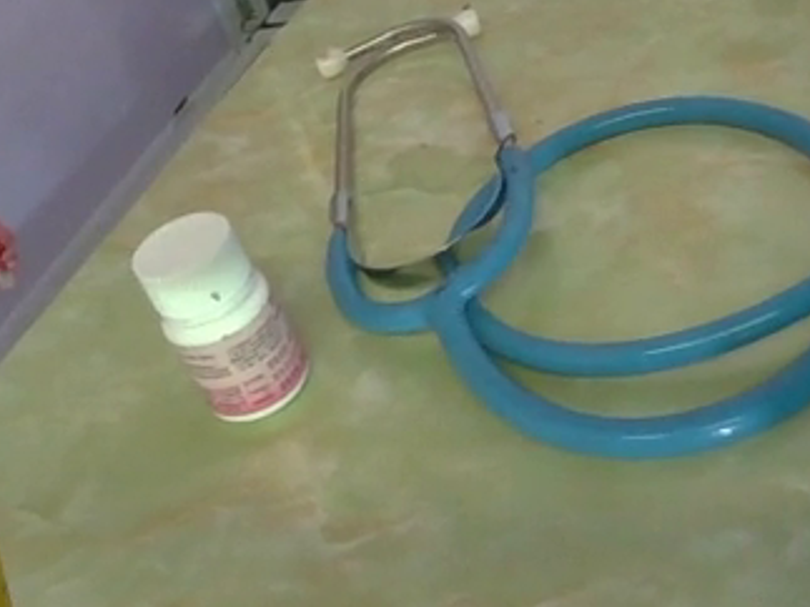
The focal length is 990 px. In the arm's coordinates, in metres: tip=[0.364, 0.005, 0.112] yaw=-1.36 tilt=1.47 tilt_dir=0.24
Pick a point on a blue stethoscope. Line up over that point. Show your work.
Blue stethoscope: pixel (663, 432)
Spot straight below the gripper: below the image
Error right in the image: about 0.015 m
Error up in the image: about 0.089 m
Image right, in the arm's axes = (cos(yaw), sin(yaw)) = (cos(-1.36), sin(-1.36)) = (0.209, -0.978)
Image up, in the arm's axes = (-sin(yaw), cos(yaw)) = (0.978, 0.209)
Move = error right * image right + error up * image up = 0.015 * (0.209, -0.978) + 0.089 * (0.978, 0.209) = (0.090, 0.004) m
Goal = tip + move = (0.364, 0.005) + (0.090, 0.004) = (0.454, 0.009) m
Distance to move = sqrt(0.090^2 + 0.004^2) = 0.090 m
Lined up before moving (within 0.02 m)? 0.090 >= 0.02, so no
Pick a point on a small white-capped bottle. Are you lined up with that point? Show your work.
Small white-capped bottle: pixel (224, 319)
Spot straight below the gripper: below the image
Error right in the image: about -0.084 m
Error up in the image: about 0.120 m
Image right, in the arm's axes = (cos(yaw), sin(yaw)) = (cos(-1.36), sin(-1.36)) = (0.209, -0.978)
Image up, in the arm's axes = (-sin(yaw), cos(yaw)) = (0.978, 0.209)
Move = error right * image right + error up * image up = -0.084 * (0.209, -0.978) + 0.120 * (0.978, 0.209) = (0.100, 0.107) m
Goal = tip + move = (0.364, 0.005) + (0.100, 0.107) = (0.464, 0.112) m
Distance to move = sqrt(0.100^2 + 0.107^2) = 0.146 m
Lined up (within 0.02 m)? 0.146 >= 0.02, so no
